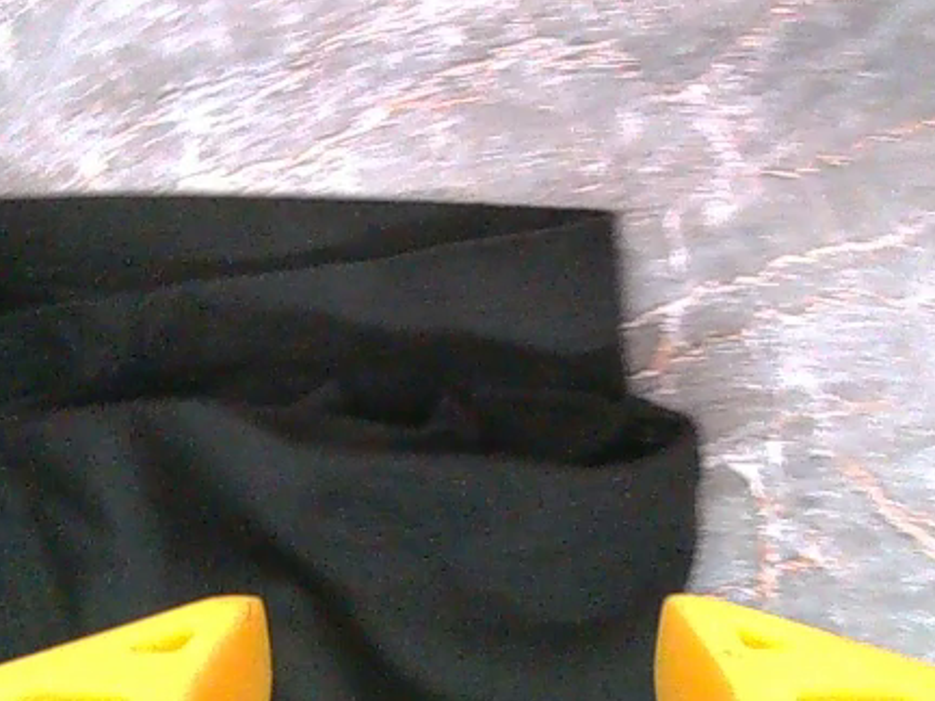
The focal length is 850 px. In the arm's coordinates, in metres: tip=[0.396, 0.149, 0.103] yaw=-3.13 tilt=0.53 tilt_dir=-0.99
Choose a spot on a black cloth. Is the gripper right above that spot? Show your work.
Black cloth: at (53, 422)
Where the gripper would land: (573, 497)
Gap right in the image ≈ -0.117 m
Gap up in the image ≈ 0.009 m
Image right, in the arm's axes = (cos(yaw), sin(yaw)) = (cos(-3.13), sin(-3.13)) = (-1.000, -0.012)
Image up, in the arm's axes = (-sin(yaw), cos(yaw)) = (0.012, -1.000)
Move = gap right × image right + gap up × image up = -0.117 × (-1.000, -0.012) + 0.009 × (0.012, -1.000) = (0.117, -0.008) m
Goal = tip + move = (0.396, 0.149) + (0.117, -0.008) = (0.513, 0.141) m
Length of the move = √(0.117² + (-0.008)²) = 0.117 m
Lined up (within 0.02 m)? 0.117 ≥ 0.02, so no
